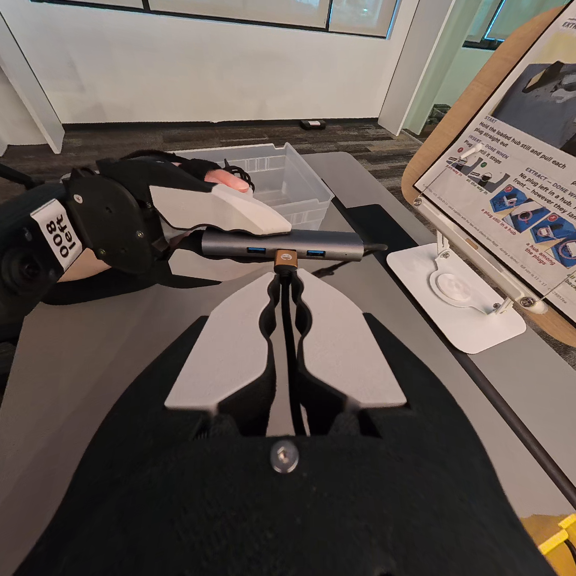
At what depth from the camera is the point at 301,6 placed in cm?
211.0

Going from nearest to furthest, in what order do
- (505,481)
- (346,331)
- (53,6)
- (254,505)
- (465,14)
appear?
(254,505) → (346,331) → (505,481) → (53,6) → (465,14)

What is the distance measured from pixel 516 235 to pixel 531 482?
291 millimetres

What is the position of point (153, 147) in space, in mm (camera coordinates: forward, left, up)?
(2098, 1165, 1217)

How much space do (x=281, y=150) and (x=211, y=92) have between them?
2425 millimetres

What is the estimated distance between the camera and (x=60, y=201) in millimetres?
163

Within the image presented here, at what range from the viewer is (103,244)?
0.180 meters

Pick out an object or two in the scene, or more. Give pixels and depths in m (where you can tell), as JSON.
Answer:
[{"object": "clear plastic bin", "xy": [293, 181]}, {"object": "white stand", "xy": [452, 299], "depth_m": 0.432}, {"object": "hub", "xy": [327, 240], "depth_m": 0.167}, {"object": "table", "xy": [93, 343], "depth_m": 0.328}, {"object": "black cable", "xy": [288, 327]}, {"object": "gold USB plug", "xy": [286, 258], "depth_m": 0.154}]

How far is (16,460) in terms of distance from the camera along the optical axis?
0.812 ft

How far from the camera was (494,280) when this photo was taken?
0.969ft

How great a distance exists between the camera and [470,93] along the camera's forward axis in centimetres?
32.8

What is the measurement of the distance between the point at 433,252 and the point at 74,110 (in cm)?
295.3

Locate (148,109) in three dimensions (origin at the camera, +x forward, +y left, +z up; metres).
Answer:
(2.199, 1.265, 1.626)

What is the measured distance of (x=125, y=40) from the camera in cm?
184.3

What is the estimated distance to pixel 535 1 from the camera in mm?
2808

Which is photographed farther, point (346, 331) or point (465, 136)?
point (465, 136)

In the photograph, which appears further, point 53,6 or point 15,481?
point 53,6

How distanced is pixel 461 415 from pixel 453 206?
0.364 meters
